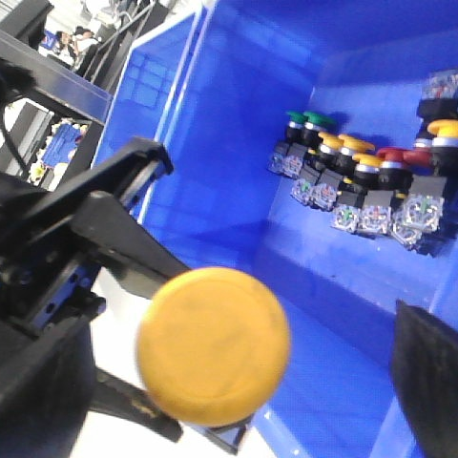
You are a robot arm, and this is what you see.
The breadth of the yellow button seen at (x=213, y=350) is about 3.6 cm.
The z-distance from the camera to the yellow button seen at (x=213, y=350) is 11.1 cm.
